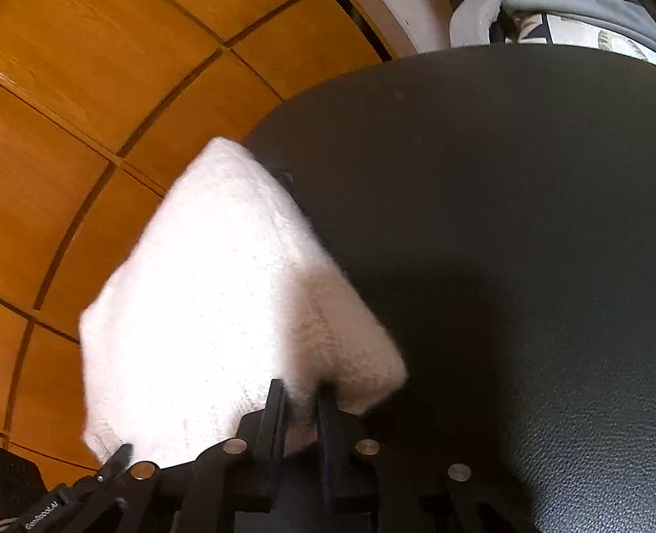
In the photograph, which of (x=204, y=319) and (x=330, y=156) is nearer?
(x=204, y=319)

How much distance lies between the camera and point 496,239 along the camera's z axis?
0.408ft

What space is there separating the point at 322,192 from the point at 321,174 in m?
0.03

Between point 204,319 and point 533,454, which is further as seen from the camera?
point 204,319

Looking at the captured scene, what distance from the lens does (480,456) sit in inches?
3.19

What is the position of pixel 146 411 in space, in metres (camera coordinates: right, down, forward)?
(-0.100, 0.078, 0.129)

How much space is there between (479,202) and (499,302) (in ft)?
0.19

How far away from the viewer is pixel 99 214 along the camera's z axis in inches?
19.80

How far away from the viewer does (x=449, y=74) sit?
0.23m

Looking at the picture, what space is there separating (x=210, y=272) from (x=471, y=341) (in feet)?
0.39

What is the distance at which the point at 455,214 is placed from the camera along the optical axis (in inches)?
5.73

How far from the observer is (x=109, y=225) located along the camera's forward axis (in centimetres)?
52.3

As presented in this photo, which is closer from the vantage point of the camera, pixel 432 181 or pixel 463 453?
pixel 463 453

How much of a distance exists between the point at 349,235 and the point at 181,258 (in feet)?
0.33

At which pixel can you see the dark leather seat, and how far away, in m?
(529,259), 0.110 m

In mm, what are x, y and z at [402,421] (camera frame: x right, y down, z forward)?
(31, 61, 107)

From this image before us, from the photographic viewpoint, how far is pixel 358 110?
0.919 feet

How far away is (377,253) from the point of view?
0.536 ft
